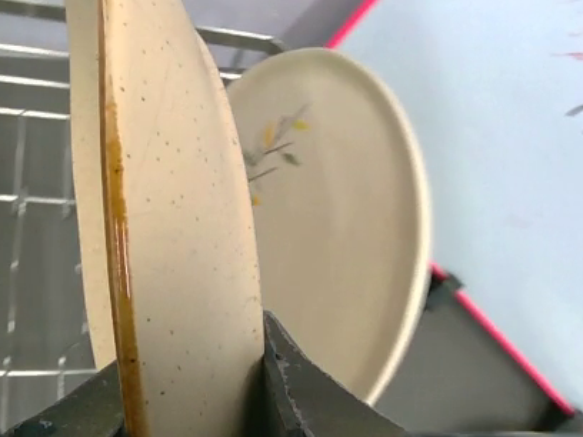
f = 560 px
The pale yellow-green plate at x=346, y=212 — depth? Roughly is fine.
25 cm
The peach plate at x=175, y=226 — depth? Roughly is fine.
9 cm
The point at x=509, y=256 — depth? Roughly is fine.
41 cm
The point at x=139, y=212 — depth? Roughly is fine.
8 cm
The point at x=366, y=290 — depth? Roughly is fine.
23 cm
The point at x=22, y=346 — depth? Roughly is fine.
33 cm
